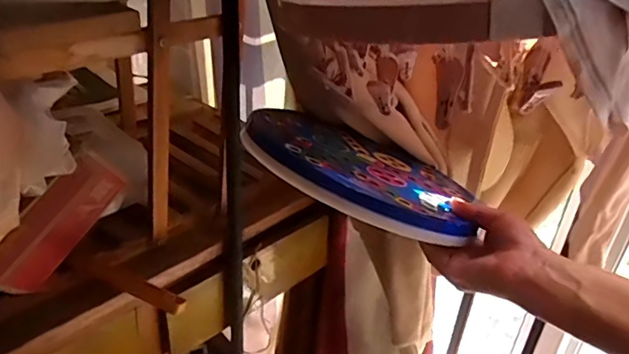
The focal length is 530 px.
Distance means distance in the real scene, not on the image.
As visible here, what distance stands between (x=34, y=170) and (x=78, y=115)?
30.0cm

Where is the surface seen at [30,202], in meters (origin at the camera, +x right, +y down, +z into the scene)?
(-0.285, 0.026, 0.531)

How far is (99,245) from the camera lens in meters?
0.675

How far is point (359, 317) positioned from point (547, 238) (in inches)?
14.42

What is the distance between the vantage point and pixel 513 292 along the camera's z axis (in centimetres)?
42.2

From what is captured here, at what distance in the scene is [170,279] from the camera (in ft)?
2.280

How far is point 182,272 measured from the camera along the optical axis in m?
0.712

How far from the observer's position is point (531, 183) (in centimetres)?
78.0

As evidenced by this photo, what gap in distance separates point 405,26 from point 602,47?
116 millimetres

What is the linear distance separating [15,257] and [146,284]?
0.455 ft

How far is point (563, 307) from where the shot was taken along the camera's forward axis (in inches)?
15.64

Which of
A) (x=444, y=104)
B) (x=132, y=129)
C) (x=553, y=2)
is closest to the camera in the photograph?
(x=553, y=2)

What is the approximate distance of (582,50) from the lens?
31.3 cm

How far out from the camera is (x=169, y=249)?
0.738 meters

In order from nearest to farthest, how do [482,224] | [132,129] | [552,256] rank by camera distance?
[552,256] → [482,224] → [132,129]

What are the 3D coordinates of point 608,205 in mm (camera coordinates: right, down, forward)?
(283, 27, 508)

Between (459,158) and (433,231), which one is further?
(459,158)

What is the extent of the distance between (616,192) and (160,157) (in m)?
0.516

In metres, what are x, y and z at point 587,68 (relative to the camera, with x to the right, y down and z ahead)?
(0.165, -0.065, 0.318)

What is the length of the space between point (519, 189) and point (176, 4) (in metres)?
0.756

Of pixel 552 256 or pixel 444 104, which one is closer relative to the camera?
pixel 444 104

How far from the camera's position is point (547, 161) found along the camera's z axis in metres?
0.746

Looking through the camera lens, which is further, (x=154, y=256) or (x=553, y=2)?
(x=154, y=256)
